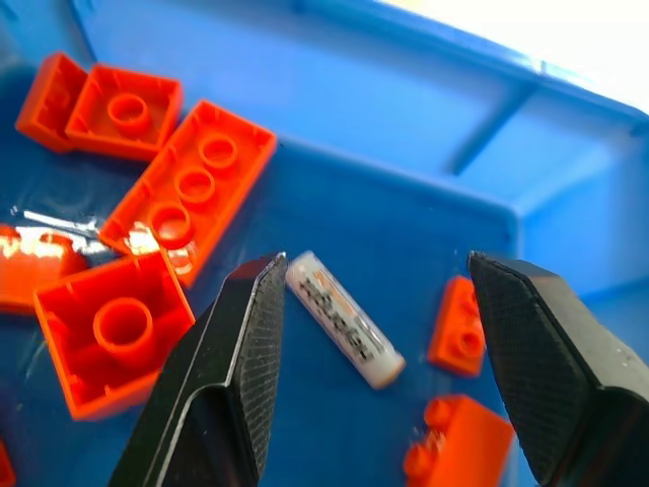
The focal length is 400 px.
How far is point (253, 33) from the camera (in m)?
0.117
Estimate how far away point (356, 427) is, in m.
0.123
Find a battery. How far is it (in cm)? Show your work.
Position in the image: (345, 320)
Edges: (293, 259), (393, 379)
Apparent size = √((393 − 293)² + (379 − 259)²) = 156 px
Actual size ≈ 5.0 cm
Depth = focal length × actual size ÷ apparent size = 400 × 5.0 ÷ 156 = 12.8 cm
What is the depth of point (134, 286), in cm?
10.6
